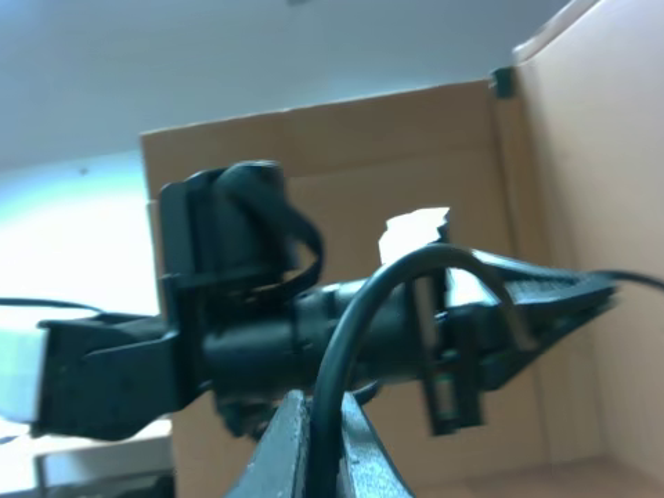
1. Tell me the distance from the camera to point column 256, row 109. Measure in m.
About 2.3 meters from the camera.
2. How far is it from point column 383, row 26 over to point column 114, row 253 in m?
Looks like 1.8 meters.
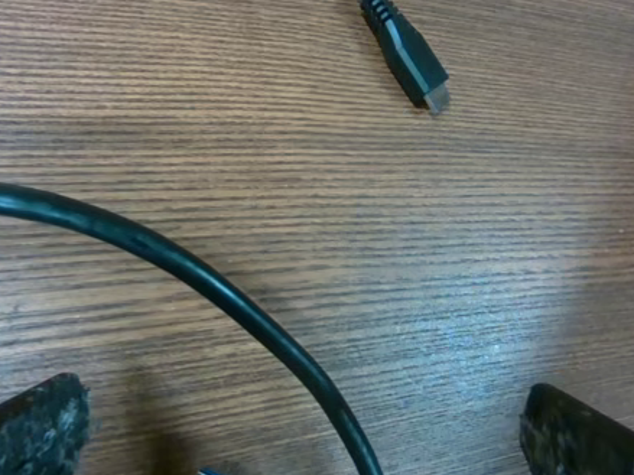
3. Tell me the distance from the camera to point column 565, row 16. Measure in m.
About 0.2 meters from the camera.
4. How far is it from point column 444, row 152 over to point column 597, row 449 in m?
Looks like 0.1 meters.
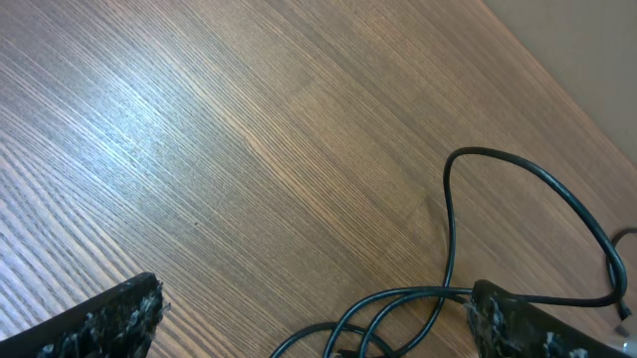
5. Tell me the distance from the camera to point column 464, row 249. Measure in m.
About 0.3 meters from the camera.
6. How far is it from point column 464, row 249 over to point column 116, row 265 in m?
Looks like 0.3 meters.
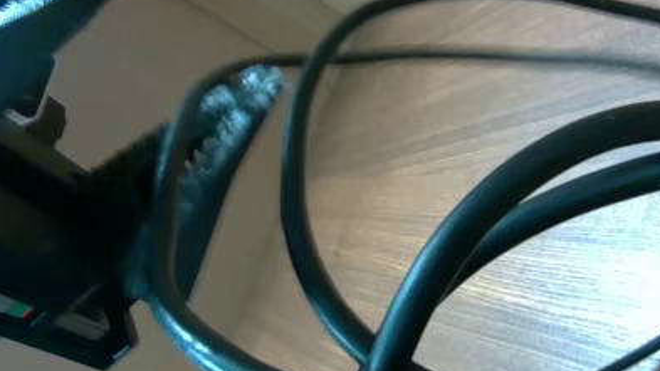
7. Tell me the distance from the camera to point column 439, row 368. Measure in m.
About 0.4 meters from the camera.
